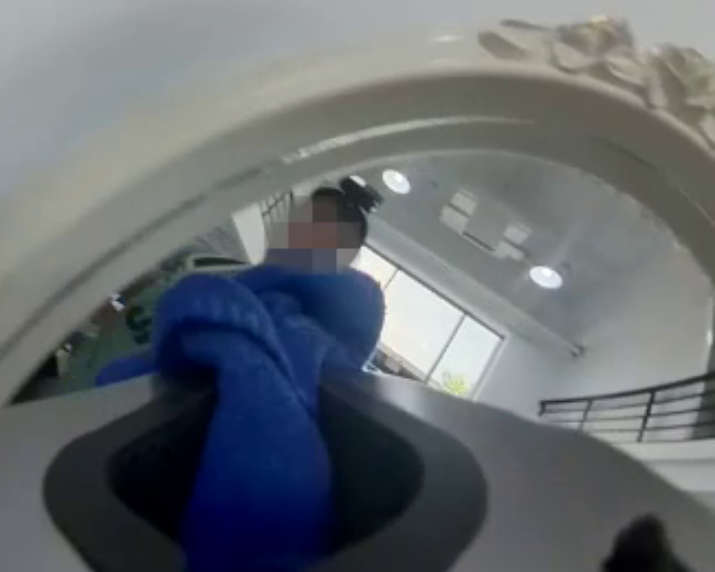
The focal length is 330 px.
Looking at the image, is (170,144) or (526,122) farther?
(526,122)

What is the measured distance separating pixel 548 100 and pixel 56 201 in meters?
0.244

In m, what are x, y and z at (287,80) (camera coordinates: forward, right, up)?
(0.123, -0.027, 0.088)

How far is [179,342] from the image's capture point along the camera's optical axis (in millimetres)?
86

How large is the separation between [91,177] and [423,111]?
0.159 meters

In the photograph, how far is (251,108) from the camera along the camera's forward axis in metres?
0.118

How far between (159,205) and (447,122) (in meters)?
0.155

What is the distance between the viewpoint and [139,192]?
0.112m

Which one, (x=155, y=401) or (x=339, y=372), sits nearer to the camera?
(x=155, y=401)

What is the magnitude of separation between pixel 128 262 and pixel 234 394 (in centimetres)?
10.1

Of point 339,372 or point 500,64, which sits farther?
point 500,64

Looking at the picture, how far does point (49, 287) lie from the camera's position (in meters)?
0.109

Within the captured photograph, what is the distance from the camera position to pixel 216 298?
0.287ft

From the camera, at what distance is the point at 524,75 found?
0.479ft

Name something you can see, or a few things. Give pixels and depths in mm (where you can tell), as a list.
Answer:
- cloth [256,408]: 84 mm
- vanity mirror [619,108]

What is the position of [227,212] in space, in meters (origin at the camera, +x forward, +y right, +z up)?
(0.157, -0.065, 0.036)

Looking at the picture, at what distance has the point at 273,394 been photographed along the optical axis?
0.285 ft

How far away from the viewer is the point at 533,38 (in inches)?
5.73
